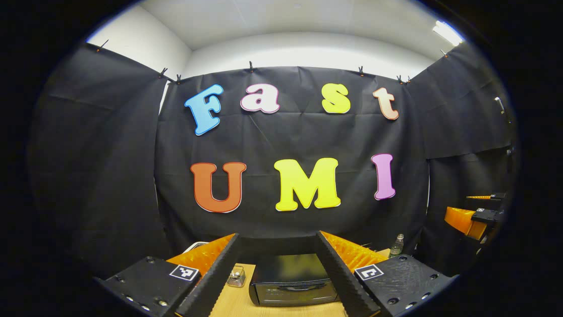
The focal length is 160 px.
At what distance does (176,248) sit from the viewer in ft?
2.200

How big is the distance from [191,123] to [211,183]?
1.349 feet

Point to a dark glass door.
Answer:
(292, 279)

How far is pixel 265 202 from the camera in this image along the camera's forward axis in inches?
29.03

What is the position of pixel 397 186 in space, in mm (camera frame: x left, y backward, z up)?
(-679, -752, -173)

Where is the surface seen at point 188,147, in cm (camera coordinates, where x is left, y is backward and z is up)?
(50.7, -77.8, 7.6)

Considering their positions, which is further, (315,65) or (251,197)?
(315,65)

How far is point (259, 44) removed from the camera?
1016 millimetres

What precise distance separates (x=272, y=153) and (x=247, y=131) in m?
0.177

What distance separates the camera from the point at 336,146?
80.6 centimetres

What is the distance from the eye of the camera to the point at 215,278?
0.216 feet

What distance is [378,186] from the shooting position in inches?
29.02

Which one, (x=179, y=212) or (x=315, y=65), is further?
(x=315, y=65)

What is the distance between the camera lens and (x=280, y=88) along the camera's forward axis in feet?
2.769

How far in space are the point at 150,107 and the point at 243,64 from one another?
2.346 feet

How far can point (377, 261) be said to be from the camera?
0.070 meters

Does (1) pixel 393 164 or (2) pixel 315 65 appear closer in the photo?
(1) pixel 393 164

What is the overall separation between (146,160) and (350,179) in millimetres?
1085
